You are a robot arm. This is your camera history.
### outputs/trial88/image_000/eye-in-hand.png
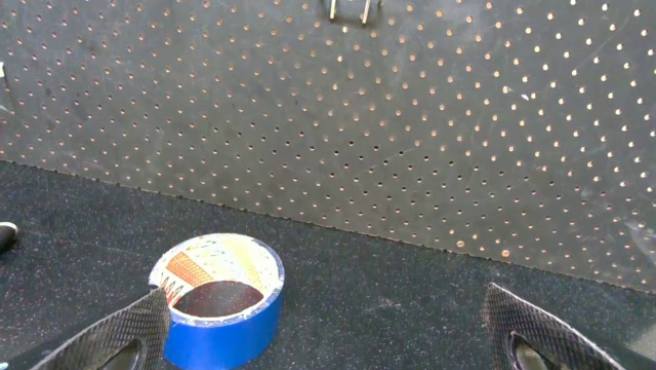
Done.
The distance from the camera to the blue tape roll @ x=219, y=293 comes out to 28.5 cm.
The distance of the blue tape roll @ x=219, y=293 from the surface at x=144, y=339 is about 21.2 cm.
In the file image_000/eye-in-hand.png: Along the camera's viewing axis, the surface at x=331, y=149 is 34.5 cm out.
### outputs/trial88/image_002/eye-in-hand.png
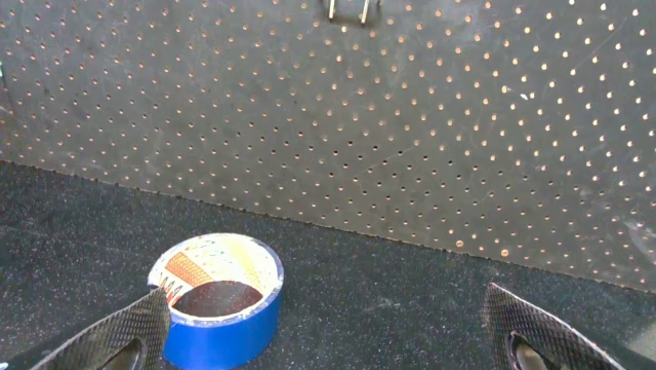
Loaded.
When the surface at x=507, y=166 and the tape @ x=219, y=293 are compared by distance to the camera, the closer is the tape @ x=219, y=293.
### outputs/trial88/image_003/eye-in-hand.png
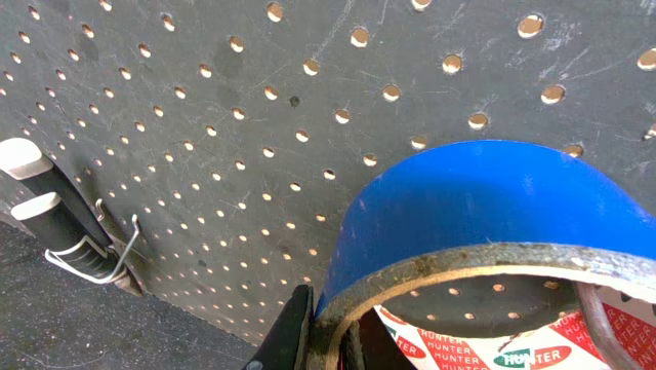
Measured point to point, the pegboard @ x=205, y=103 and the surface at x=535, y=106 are 11.2 cm apart.
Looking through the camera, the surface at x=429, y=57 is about 9.3 cm away.
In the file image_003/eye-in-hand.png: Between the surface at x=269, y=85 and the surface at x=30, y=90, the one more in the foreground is the surface at x=269, y=85.
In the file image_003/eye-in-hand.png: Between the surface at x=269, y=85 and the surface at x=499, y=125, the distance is 7.4 cm.
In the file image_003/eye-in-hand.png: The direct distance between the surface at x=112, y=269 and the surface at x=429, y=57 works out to 20.8 cm.
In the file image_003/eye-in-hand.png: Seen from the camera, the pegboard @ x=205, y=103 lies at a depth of 13.1 cm.
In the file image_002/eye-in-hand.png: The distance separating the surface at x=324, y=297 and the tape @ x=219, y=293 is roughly 9.1 cm.
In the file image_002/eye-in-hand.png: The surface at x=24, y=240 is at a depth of 30.1 cm.
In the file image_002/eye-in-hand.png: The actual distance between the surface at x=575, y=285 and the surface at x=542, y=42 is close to 25.8 cm.
